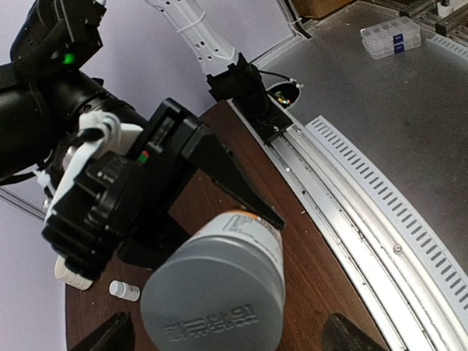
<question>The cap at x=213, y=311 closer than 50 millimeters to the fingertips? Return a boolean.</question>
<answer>true</answer>
